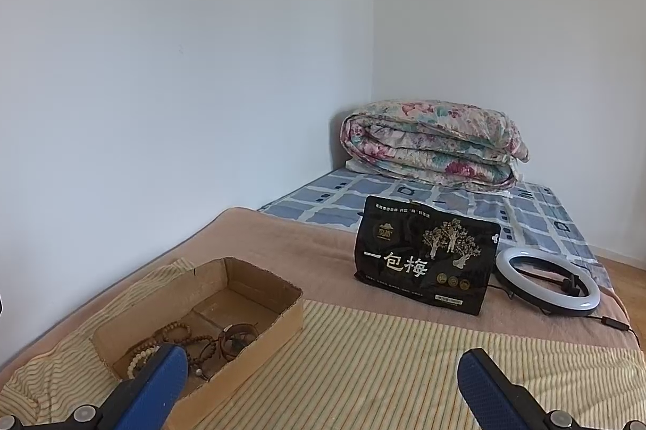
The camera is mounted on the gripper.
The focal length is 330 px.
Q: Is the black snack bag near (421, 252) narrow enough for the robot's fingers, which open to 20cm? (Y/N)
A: Y
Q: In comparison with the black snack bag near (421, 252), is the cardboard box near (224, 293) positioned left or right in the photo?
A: left
